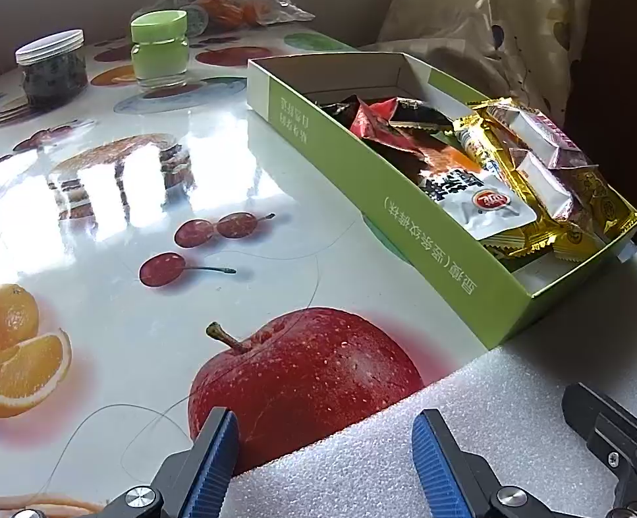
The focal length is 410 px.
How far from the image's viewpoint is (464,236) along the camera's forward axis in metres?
0.15

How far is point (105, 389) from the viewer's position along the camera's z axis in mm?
123

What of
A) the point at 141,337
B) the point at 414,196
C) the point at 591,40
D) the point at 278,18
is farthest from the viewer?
the point at 591,40

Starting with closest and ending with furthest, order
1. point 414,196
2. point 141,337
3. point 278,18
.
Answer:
point 141,337, point 414,196, point 278,18

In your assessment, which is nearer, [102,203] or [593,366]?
[593,366]

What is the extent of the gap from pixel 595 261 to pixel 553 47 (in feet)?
1.94

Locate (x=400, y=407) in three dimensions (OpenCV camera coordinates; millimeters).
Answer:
(27, 48, 125)

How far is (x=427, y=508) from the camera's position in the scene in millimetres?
100

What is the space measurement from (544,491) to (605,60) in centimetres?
87.2

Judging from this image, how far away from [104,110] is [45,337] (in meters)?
0.22

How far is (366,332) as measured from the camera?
0.15 m

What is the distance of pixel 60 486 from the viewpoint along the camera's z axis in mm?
95

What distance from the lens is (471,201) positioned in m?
0.17

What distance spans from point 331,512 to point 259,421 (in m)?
0.04

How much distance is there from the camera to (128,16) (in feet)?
1.62

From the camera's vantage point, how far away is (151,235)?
17.9 centimetres

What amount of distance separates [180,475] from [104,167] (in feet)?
0.67

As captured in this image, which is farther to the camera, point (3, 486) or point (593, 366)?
point (593, 366)

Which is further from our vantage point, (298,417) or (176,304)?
(176,304)

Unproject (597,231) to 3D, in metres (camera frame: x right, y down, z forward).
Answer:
(0.152, -0.020, 0.184)

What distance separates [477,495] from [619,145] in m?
0.94

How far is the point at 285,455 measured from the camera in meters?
0.11

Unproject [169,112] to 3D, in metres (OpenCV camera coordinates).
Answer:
(-0.111, -0.113, 0.278)
